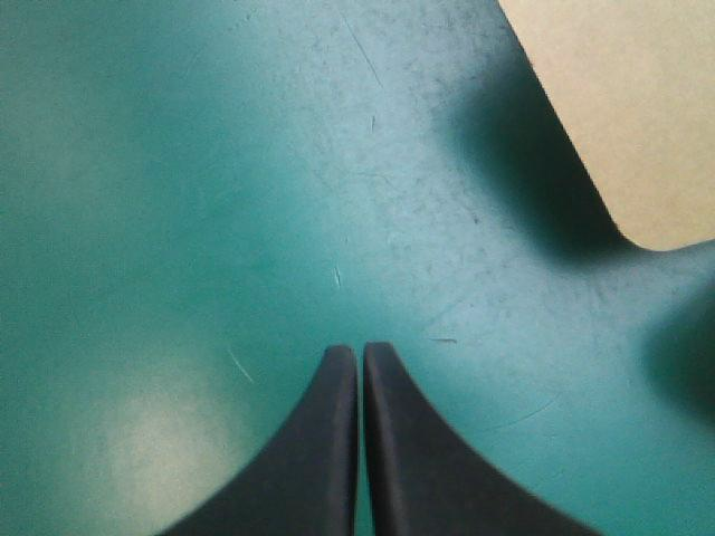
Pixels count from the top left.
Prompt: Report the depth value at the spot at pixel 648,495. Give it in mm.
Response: 215

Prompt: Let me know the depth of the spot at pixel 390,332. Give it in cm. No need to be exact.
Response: 23

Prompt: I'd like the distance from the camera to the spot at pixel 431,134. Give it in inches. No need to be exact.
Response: 10

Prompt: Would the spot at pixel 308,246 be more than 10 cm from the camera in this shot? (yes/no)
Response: Yes.

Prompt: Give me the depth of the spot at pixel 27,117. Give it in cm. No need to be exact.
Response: 26

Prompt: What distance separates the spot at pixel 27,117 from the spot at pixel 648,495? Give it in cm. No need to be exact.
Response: 31

